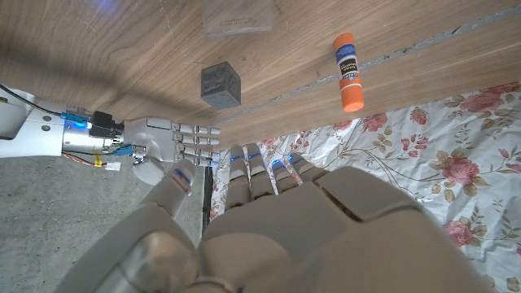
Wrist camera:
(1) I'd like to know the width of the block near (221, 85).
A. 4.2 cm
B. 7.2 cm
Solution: B.
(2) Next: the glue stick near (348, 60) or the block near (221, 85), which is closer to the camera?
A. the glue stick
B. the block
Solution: A.
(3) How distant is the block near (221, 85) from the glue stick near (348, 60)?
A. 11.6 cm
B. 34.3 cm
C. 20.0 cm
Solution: C.
